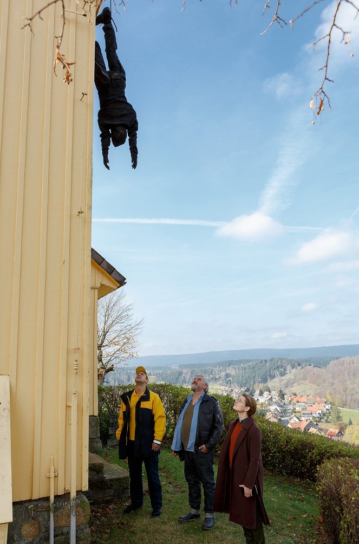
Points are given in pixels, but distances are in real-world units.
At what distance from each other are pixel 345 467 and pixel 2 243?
5.09 metres

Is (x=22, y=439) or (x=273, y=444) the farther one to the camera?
(x=273, y=444)

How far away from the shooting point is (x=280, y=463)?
26.9 feet

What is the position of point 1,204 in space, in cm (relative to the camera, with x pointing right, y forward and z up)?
(-174, 399, 66)

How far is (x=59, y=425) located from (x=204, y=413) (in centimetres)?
198

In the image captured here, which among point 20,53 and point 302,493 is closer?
point 20,53

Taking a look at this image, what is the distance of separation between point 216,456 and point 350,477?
505cm

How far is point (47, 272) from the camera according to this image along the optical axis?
4.11m

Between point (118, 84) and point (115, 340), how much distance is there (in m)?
16.2

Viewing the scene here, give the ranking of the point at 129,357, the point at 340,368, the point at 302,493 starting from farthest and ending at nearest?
the point at 340,368
the point at 129,357
the point at 302,493

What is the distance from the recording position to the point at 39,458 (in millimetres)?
3814

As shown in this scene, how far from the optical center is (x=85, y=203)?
14.6 feet

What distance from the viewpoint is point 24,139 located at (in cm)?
417

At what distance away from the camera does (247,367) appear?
29484 mm

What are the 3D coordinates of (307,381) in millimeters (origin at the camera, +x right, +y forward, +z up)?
(7581, 24094, -6477)

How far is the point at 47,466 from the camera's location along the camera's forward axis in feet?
12.7

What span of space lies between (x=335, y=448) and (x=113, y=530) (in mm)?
4607

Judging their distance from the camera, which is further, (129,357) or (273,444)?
(129,357)

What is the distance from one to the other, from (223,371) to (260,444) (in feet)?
78.1

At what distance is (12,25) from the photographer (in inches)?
168

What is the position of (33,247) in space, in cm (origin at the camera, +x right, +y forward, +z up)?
(-145, 406, 24)

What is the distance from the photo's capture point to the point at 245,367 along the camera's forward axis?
29.8m

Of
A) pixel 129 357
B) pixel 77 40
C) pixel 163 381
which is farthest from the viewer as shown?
pixel 129 357
